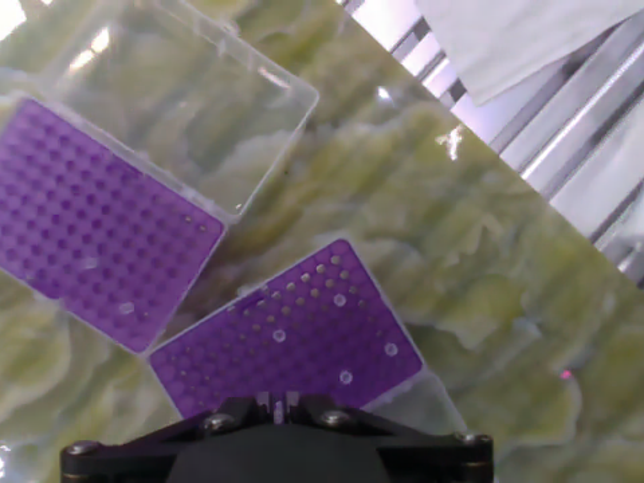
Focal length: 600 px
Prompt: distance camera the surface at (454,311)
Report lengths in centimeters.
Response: 35.0 cm from the camera.

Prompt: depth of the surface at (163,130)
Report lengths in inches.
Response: That's 13.3 in.

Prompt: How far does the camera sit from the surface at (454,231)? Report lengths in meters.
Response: Somewhere near 0.351 m.

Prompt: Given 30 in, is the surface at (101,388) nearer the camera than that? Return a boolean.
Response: True

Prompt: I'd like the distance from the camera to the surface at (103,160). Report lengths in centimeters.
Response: The depth is 28.3 cm.

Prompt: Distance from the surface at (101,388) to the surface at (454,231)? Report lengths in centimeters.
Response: Around 21.7 cm, point to point.

